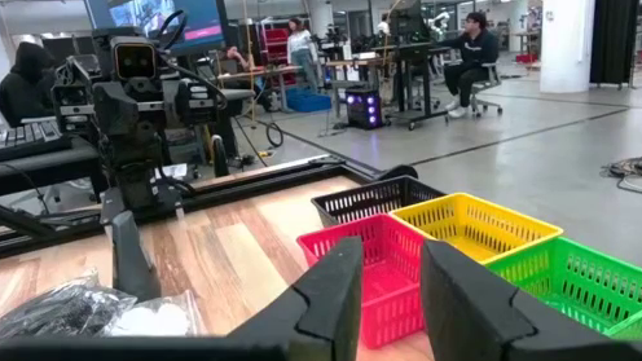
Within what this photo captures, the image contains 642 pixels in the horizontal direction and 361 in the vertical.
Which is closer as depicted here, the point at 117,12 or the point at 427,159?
the point at 117,12

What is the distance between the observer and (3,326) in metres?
0.440

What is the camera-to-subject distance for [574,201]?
8.227 feet

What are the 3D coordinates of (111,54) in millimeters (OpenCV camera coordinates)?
(-264, -160, 551)

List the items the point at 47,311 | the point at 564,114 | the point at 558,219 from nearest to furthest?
1. the point at 47,311
2. the point at 558,219
3. the point at 564,114

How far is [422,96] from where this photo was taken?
5.028 meters

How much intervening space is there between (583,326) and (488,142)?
13.298 feet

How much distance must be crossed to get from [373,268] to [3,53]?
214.48 inches

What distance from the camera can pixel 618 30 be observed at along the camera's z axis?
4.316 meters

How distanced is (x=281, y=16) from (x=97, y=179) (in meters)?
4.454

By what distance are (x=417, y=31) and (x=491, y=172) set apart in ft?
6.291

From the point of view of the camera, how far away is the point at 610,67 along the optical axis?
14.750ft

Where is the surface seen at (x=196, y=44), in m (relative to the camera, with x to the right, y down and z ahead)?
(-0.311, -0.341, 1.077)

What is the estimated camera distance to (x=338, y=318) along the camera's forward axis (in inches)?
2.54

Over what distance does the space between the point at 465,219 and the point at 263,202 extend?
0.362 meters

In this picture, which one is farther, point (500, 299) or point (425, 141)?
point (425, 141)

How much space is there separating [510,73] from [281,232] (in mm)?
5678

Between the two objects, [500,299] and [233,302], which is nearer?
[500,299]

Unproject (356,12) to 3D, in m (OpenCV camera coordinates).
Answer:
(0.431, -1.996, 4.943)

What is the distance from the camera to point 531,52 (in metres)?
5.155

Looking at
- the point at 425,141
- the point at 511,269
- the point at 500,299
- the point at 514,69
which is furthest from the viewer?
the point at 514,69

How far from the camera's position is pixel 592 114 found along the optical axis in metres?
4.410

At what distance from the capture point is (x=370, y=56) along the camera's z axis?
443.7 centimetres
